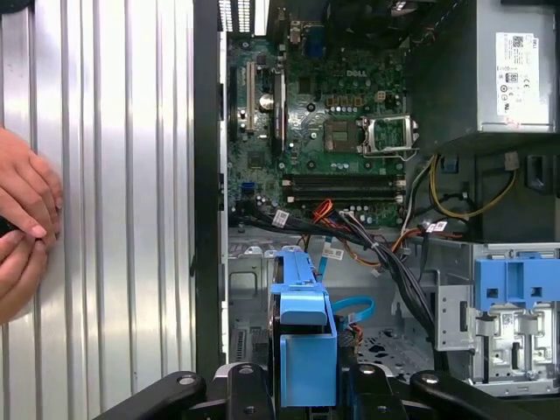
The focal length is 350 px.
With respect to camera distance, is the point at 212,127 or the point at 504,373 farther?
the point at 504,373

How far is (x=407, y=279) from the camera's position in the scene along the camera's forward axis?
369 mm

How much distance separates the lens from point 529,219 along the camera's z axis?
0.381 m

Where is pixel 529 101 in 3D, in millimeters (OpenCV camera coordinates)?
(239, -107, 326)

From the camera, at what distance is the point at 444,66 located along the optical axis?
14.81 inches

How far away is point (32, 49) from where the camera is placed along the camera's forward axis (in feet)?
1.443

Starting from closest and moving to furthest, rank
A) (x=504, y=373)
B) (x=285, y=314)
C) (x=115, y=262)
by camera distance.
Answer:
(x=285, y=314)
(x=504, y=373)
(x=115, y=262)

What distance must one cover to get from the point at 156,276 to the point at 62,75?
0.940 ft

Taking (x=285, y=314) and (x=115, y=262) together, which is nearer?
(x=285, y=314)

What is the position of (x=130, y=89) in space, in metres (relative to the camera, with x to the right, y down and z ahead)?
(-0.191, -0.162, 0.449)

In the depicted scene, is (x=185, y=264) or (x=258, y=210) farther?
(x=185, y=264)

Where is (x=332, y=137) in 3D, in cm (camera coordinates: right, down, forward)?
(7.1, -9.9, 45.2)

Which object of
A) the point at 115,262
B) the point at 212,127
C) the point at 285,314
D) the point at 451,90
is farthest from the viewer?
the point at 115,262

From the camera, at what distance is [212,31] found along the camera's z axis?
0.284 metres

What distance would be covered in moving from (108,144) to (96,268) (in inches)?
6.34

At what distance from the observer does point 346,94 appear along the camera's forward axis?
1.487ft

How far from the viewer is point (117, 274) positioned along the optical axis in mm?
451

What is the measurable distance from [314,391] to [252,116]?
1.185 ft

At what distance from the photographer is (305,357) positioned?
0.126 m

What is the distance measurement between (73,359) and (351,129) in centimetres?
47.0

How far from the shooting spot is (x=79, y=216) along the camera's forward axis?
44.6cm

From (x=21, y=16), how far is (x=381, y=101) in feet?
1.553

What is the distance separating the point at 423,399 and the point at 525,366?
1.004ft
